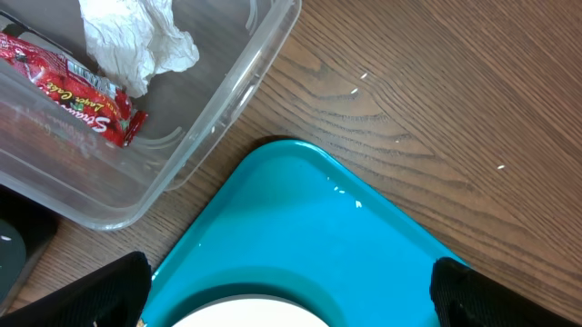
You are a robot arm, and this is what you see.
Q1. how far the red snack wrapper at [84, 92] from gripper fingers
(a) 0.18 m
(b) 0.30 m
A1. (a)

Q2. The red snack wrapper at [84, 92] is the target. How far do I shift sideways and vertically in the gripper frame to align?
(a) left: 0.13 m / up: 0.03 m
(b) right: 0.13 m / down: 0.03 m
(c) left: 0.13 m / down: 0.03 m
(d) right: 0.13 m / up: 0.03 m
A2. (a)

